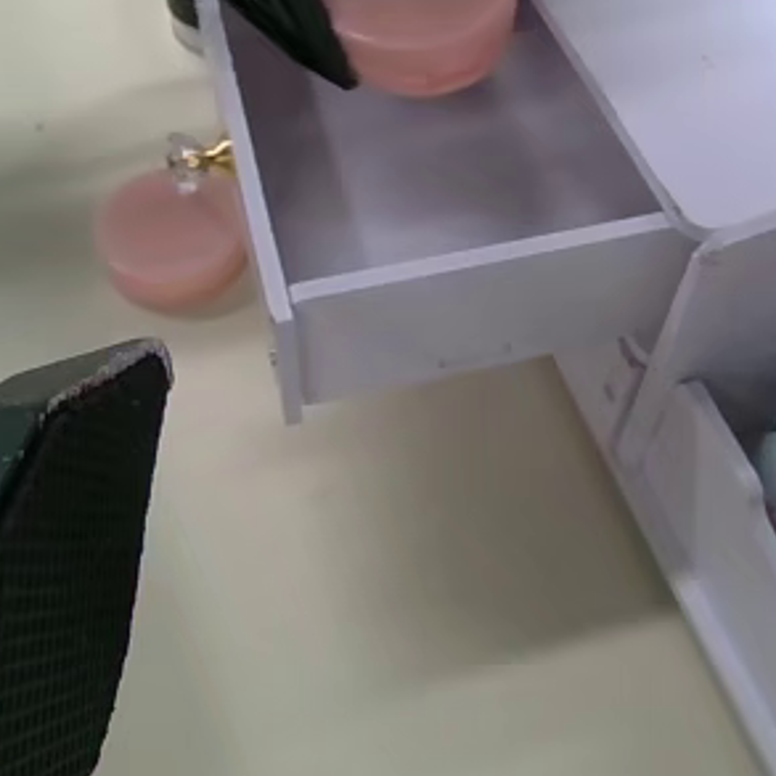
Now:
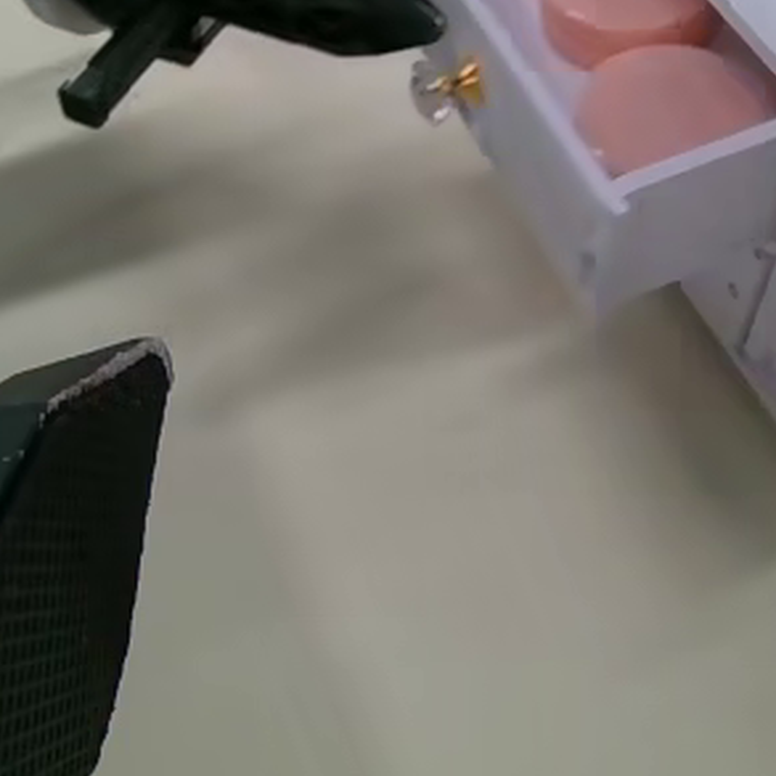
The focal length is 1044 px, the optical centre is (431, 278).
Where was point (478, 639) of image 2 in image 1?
[311, 719]
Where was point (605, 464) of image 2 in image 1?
[465, 552]
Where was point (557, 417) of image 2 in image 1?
[425, 498]
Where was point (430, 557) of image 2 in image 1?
[276, 629]
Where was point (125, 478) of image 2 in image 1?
on the gripper
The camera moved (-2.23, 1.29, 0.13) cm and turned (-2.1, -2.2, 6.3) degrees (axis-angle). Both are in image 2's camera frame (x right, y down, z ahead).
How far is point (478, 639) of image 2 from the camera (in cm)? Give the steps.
Match in image 1: (311, 719)
Lens distortion: small
Without the rotation = (311, 719) rotated by (2.1, 2.2, -6.3) degrees = (399, 682)
Disparity in x = 399 − 478 = -79 px
Pixels from centre = 399 − 431 = -32 px
Depth = (focal length × move right − pixels from centre × move ahead) / disparity = (1044 × (-2.23) − (-32) × 0.13) / (-79) = (-2328.12 − (-4.16)) / (-79) = -2323.96 / (-79) = 29.4 cm
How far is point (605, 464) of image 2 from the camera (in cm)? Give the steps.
Match in image 1: (465, 552)
Lens distortion: small
Without the rotation = (465, 552) rotated by (2.1, 2.2, -6.3) degrees = (532, 505)
Disparity in x = 532 − 605 = -73 px
Pixels from centre = 532 − 431 = 101 px
Depth = (focal length × move right − pixels from centre × move ahead) / disparity = (1044 × (-2.23) − 101 × 0.13) / (-73) = (-2328.12 − 13.13) / (-73) = -2341.25 / (-73) = 32.1 cm
